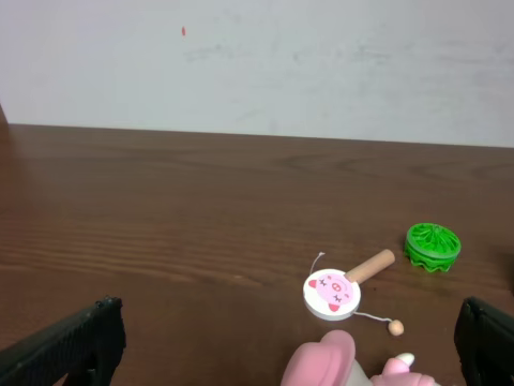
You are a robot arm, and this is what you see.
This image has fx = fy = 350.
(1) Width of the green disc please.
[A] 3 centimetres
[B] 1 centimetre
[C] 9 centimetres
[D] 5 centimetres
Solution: [D]
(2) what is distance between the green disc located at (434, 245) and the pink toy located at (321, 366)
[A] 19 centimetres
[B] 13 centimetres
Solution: [A]
